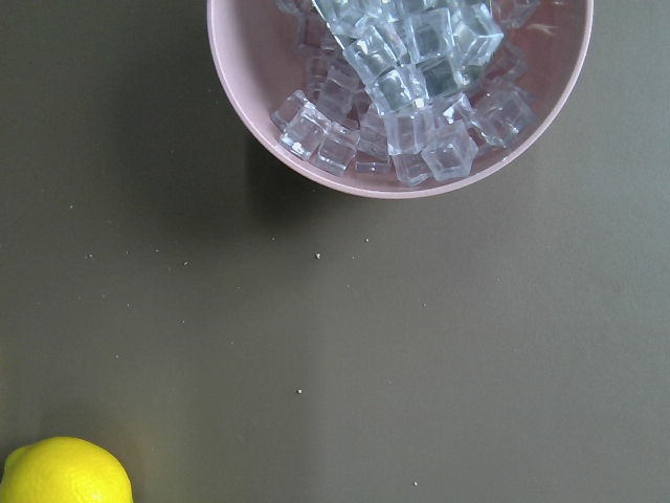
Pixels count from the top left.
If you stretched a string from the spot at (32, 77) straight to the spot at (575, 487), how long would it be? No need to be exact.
50 centimetres
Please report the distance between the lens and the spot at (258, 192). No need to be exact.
36 centimetres
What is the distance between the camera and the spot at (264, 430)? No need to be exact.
36 centimetres
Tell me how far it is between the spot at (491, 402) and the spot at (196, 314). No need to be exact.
22 centimetres
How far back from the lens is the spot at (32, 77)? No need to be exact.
37 centimetres
